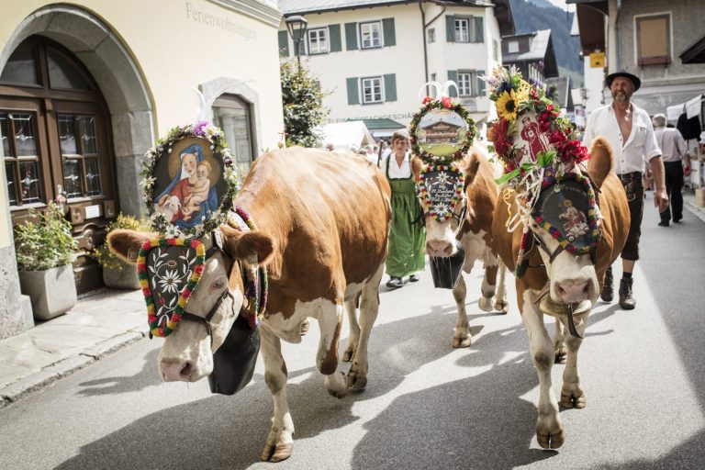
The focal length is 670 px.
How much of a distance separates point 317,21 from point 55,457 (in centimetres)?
3474

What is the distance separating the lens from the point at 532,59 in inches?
2371

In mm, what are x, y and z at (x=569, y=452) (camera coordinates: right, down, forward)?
(1194, 1194, 3713)

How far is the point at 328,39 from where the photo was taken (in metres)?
36.4

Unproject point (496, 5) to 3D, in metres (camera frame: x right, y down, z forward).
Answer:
(9.01, -14.37, 42.34)

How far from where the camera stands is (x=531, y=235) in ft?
12.6

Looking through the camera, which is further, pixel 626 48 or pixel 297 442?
pixel 626 48

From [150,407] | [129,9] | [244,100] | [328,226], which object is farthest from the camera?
[244,100]

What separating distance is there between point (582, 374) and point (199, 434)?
273cm

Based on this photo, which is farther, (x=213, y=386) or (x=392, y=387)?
(x=392, y=387)

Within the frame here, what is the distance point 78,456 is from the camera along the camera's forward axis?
413cm

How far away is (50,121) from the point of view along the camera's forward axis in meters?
8.34

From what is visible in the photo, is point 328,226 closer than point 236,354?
No

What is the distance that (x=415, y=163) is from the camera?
602 centimetres

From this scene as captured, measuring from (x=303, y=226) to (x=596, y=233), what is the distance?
1599 mm

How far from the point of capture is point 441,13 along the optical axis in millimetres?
35406

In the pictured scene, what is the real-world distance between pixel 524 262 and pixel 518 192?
45 centimetres

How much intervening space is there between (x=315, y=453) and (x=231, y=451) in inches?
20.5

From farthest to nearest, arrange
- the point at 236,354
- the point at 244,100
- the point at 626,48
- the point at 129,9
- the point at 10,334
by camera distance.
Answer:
1. the point at 626,48
2. the point at 244,100
3. the point at 129,9
4. the point at 10,334
5. the point at 236,354

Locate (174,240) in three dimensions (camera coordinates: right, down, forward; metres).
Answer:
(-0.81, 0.02, 3.07)

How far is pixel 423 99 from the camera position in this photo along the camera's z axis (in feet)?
19.3

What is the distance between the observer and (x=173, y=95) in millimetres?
10008

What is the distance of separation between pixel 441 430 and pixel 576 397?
94 centimetres
